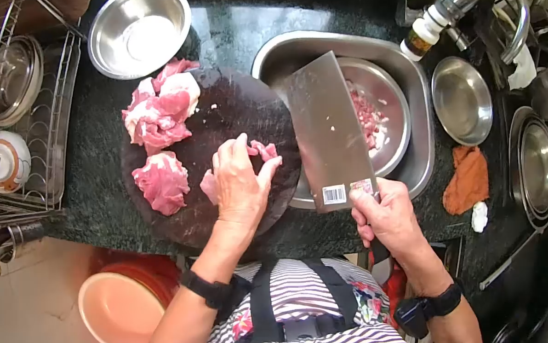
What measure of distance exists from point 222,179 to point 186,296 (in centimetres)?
16.4

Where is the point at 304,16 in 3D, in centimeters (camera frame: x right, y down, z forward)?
(6.8, -31.7, 52.2)

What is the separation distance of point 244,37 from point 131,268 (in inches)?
36.06

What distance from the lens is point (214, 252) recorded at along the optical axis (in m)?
0.34

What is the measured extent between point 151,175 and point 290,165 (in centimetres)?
22.6

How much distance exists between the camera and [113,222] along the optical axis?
0.47m

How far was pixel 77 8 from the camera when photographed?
35.8 cm

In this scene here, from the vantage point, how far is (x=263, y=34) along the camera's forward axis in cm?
51.2

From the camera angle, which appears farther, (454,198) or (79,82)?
(454,198)

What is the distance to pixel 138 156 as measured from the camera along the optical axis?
17.00 inches

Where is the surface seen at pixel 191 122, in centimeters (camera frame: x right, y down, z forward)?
(-13.8, -8.1, 45.7)

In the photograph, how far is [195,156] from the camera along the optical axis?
1.502ft

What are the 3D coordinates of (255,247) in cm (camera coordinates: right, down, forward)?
(-3.3, 14.1, 50.7)

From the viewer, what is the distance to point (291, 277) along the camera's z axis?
0.40 m

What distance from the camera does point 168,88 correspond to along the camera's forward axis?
1.391 ft

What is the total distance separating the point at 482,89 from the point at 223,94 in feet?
1.99

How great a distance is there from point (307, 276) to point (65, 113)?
530 millimetres

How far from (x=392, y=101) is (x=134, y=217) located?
0.69m

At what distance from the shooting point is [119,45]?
0.47 meters
